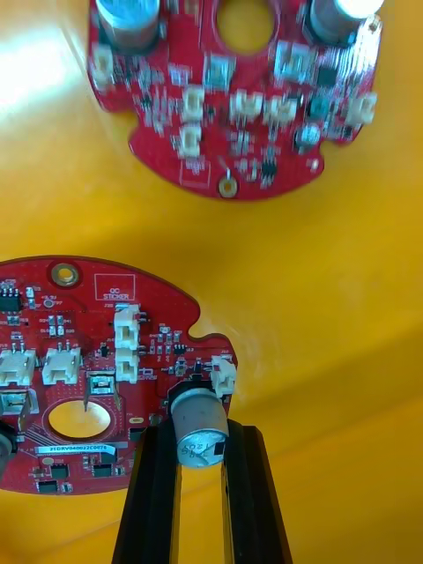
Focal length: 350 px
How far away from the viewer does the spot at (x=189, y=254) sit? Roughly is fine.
I'd say 5 inches.
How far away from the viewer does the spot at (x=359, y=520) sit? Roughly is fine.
I'd say 6 inches.
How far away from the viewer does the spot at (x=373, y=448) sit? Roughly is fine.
I'd say 7 inches.
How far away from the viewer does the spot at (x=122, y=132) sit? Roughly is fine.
I'd say 5 inches.
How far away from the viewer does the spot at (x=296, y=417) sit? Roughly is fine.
I'd say 7 inches.
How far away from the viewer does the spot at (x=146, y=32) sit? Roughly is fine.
I'd say 4 inches.
